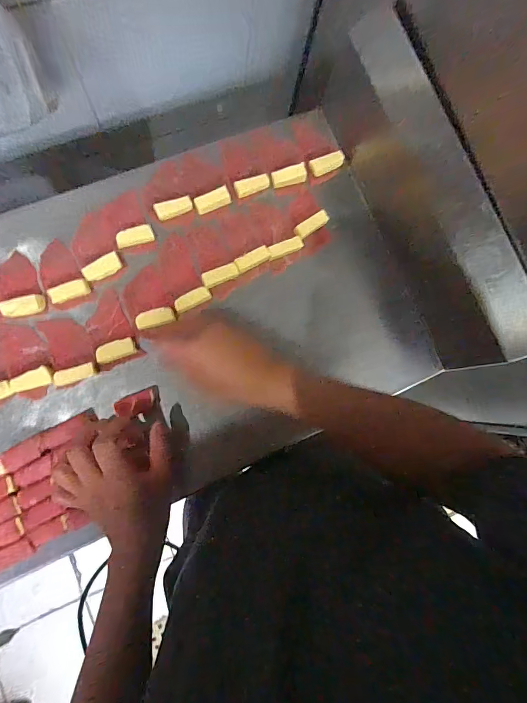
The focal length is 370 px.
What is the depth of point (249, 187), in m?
0.512
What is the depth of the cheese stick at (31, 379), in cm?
45.7
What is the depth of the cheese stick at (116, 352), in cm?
47.7
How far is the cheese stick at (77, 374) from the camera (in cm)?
46.6
